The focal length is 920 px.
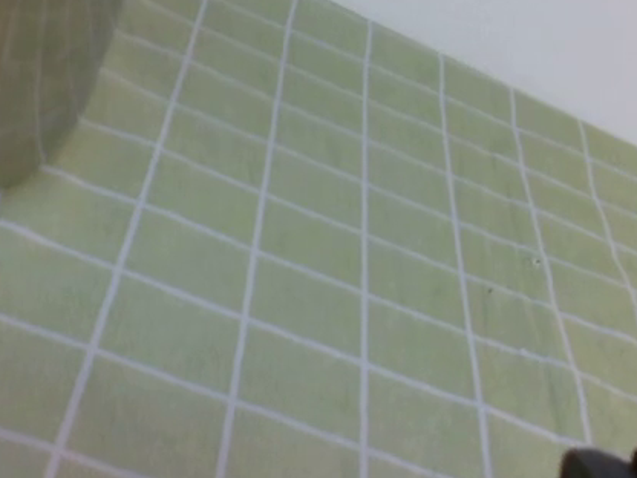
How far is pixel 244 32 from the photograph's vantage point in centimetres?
50.2

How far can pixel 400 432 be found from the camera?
326 mm

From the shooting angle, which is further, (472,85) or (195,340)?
(472,85)

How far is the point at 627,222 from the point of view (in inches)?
21.15

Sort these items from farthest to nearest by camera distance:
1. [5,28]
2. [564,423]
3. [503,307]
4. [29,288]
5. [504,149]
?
[504,149] > [503,307] > [564,423] > [29,288] > [5,28]

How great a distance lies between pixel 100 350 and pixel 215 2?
0.277 metres

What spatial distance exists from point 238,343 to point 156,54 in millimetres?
184

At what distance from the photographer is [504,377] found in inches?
14.85

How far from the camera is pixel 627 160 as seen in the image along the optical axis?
1.973 feet

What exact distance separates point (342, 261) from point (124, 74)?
13.4 cm

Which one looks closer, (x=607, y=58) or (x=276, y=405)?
(x=276, y=405)

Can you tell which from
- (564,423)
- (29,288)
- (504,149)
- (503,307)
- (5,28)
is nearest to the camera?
(5,28)

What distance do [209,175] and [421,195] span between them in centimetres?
11.9

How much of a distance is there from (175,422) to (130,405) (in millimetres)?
15

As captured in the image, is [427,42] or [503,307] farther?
[427,42]

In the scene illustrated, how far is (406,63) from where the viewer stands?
0.564 metres

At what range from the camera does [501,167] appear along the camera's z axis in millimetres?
519

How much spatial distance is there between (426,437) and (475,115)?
0.890 feet

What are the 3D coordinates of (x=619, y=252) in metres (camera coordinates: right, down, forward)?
(0.159, 0.007, 0.506)

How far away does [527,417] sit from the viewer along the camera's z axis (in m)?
0.365

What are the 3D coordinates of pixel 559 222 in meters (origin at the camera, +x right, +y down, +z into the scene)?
(0.127, -0.008, 0.500)

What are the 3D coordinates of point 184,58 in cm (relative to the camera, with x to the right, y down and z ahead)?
(-6.6, -8.9, 45.3)

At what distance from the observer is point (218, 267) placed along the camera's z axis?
34.8 centimetres
